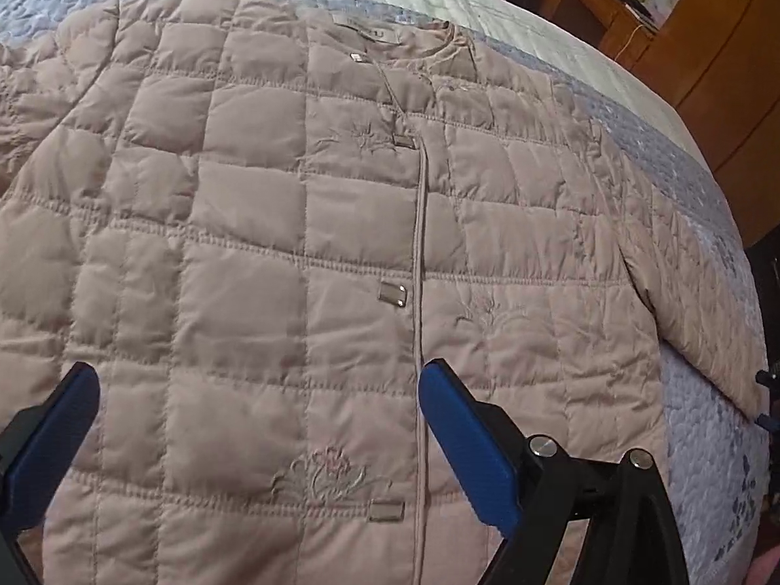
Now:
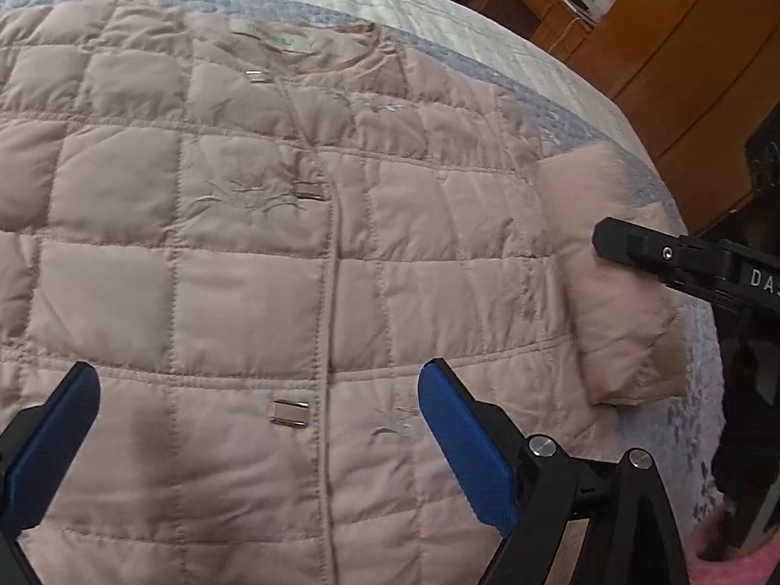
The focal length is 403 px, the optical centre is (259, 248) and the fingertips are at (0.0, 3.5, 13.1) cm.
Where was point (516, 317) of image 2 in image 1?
[568, 255]
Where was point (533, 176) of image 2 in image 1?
[583, 151]
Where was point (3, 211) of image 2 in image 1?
[167, 136]
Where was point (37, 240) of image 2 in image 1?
[194, 159]
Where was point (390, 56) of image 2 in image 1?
[462, 48]
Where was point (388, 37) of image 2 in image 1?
[460, 33]
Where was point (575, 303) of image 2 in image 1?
[625, 255]
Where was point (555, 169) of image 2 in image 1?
[605, 150]
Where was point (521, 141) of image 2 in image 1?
[573, 122]
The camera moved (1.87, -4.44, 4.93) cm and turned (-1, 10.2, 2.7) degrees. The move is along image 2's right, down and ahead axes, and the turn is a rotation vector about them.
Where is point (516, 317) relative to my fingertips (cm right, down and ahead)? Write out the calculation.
In image 1: (568, 255)
Lens distortion: too large to triangulate
Depth ≈ 18.2 cm
Right of the camera ≈ 13.8 cm
Down from the camera ≈ 3.7 cm
Offset = (right, down, depth) - fingertips = (13.8, 3.7, 18.2) - (0.0, 3.5, 13.1) = (13.8, 0.2, 5.1) cm
Between the fingers? no
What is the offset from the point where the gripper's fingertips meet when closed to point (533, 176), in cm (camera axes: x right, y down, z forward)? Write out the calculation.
In image 1: (583, 151)
Lens distortion: too large to triangulate
Depth ≈ 24.1 cm
Right of the camera ≈ 20.0 cm
Down from the camera ≈ -5.3 cm
Offset = (right, down, depth) - fingertips = (20.0, -5.3, 24.1) - (0.0, 3.5, 13.1) = (20.0, -8.8, 11.0) cm
Between the fingers? no
